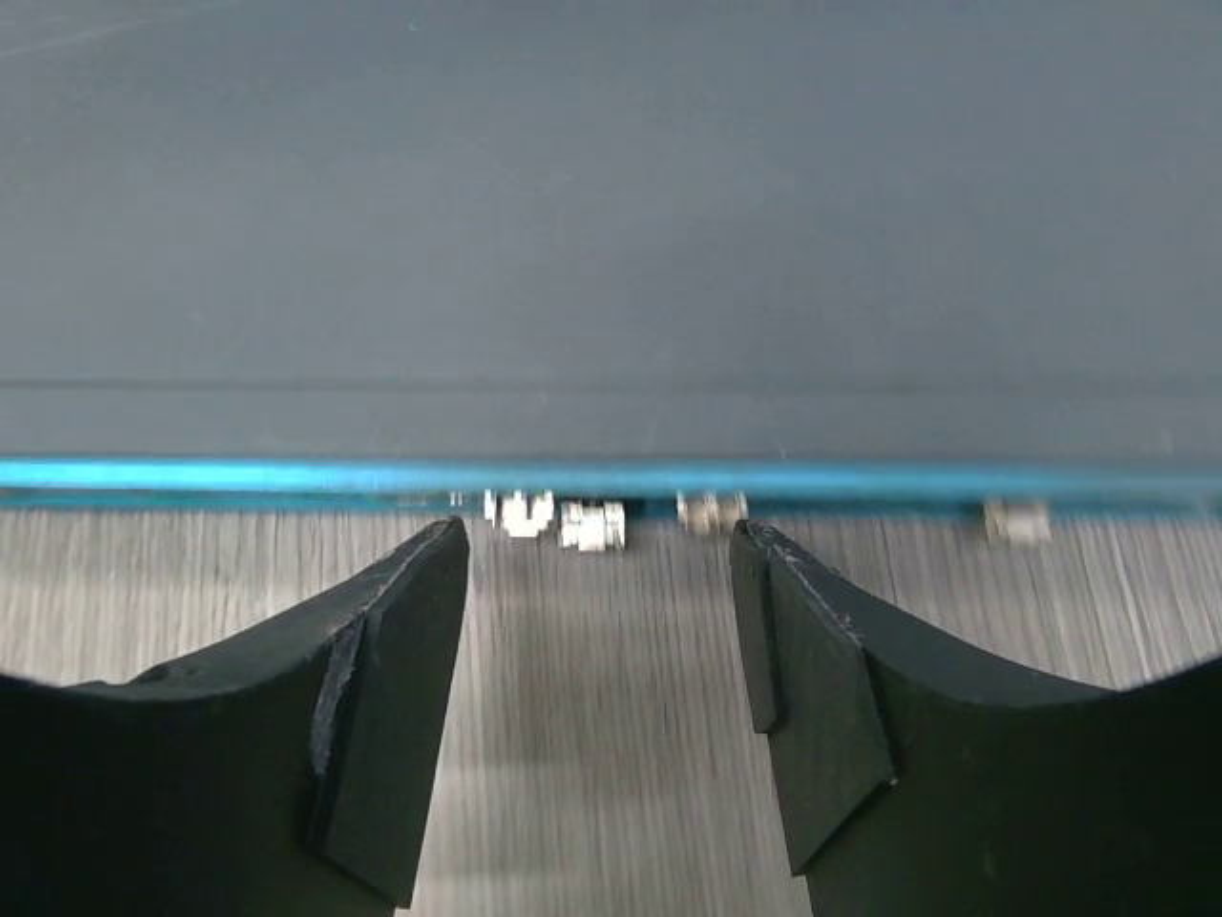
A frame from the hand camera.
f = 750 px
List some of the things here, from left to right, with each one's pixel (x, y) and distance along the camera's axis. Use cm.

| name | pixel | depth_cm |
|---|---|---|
| small white plastic piece | [518, 512] | 15.2 |
| small white plastic piece | [583, 526] | 16.2 |
| small white plastic piece | [705, 512] | 14.5 |
| dark gray panel | [963, 228] | 15.2 |
| small white plastic piece | [1016, 524] | 15.9 |

